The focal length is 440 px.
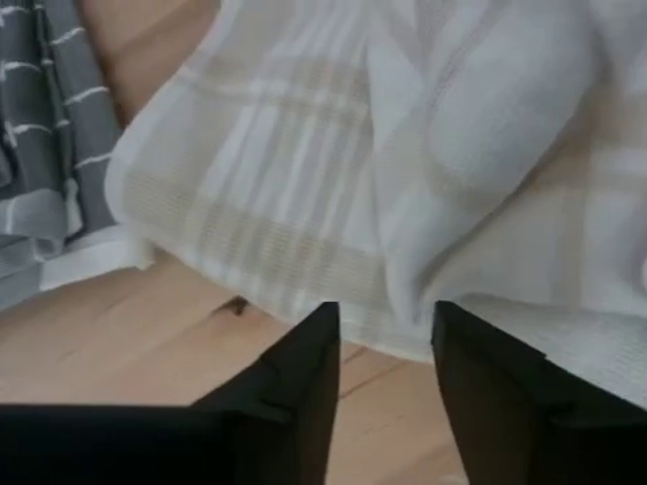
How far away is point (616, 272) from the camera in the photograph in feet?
0.430

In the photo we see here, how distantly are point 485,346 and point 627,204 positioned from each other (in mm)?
93

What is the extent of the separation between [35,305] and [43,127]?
7.6 centimetres

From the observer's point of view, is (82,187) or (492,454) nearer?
(492,454)

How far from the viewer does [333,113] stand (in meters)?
0.164

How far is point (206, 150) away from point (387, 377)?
0.111 metres

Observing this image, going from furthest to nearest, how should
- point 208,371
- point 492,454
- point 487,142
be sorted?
point 208,371
point 487,142
point 492,454

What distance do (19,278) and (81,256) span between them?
0.025 meters

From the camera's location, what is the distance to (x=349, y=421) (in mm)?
166

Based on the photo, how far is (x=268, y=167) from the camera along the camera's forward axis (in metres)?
0.166

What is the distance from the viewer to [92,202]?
0.583ft

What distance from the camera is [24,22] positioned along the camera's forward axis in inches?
7.71

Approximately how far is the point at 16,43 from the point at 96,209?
0.083 m

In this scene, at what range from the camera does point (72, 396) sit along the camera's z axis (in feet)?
0.601

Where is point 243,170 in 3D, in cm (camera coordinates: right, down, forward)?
(-3.0, -2.7, 16.6)

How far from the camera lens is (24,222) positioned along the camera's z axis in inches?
6.50

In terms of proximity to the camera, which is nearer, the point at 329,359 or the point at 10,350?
the point at 329,359

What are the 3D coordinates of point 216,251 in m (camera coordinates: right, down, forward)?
(-0.040, 0.003, 0.164)

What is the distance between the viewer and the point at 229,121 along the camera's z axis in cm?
17.0

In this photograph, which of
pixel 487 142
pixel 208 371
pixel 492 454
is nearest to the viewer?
pixel 492 454

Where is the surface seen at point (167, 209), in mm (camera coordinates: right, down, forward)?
(-58, -12, 165)

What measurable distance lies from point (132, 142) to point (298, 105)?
0.065m

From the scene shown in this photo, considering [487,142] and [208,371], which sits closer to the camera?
[487,142]
